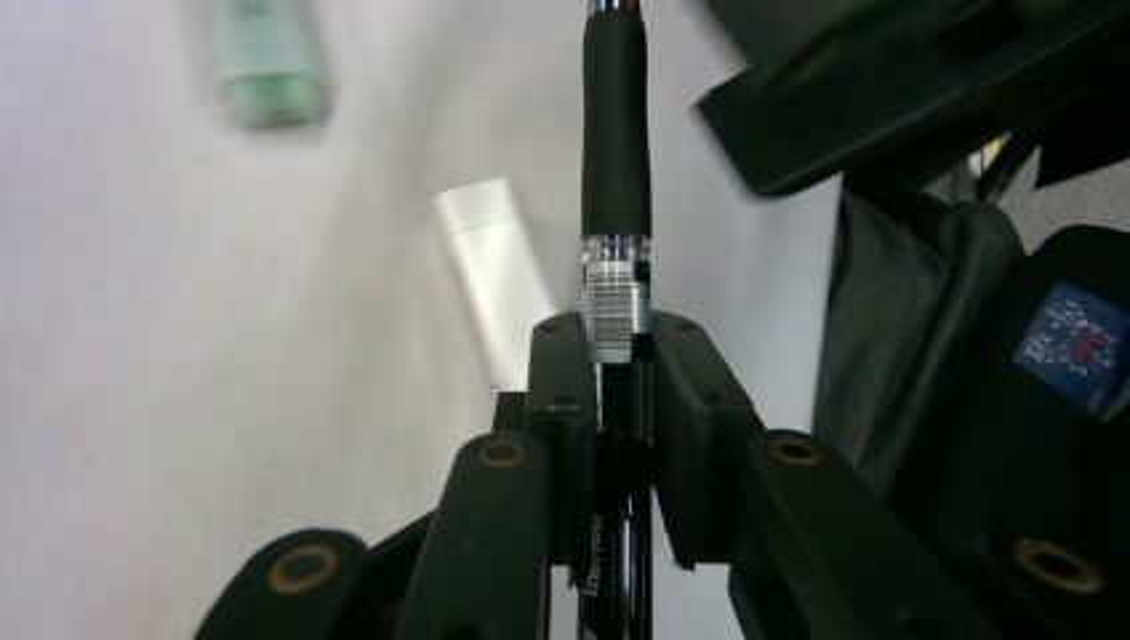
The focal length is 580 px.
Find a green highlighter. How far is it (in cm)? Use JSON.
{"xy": [270, 60], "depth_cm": 14.1}
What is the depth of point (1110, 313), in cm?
26.2
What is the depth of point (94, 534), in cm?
12.4
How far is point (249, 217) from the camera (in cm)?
14.7
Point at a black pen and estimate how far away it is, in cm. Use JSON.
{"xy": [614, 161], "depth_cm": 8.9}
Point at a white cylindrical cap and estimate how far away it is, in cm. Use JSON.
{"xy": [499, 268], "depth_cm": 14.1}
